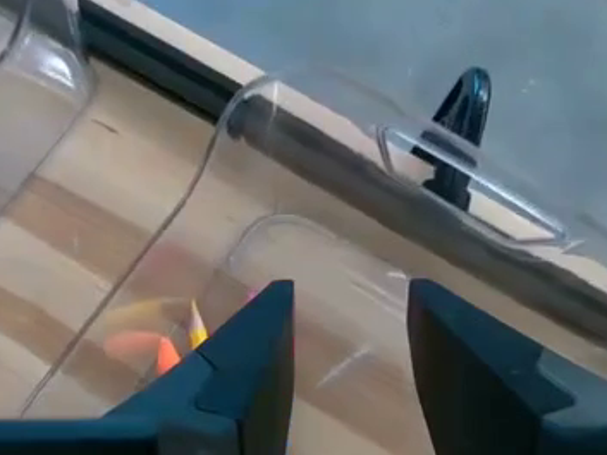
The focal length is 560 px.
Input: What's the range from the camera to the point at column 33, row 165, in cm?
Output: Looks like 28.7 centimetres.
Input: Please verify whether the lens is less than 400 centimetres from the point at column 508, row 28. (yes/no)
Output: yes
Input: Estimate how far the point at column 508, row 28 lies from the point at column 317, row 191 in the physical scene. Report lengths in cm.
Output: It comes to 158.3 centimetres.
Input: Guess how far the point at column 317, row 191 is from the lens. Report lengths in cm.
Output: 30.1 centimetres.
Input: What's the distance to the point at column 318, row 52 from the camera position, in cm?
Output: 152.4 centimetres from the camera.
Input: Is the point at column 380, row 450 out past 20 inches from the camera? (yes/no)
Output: no
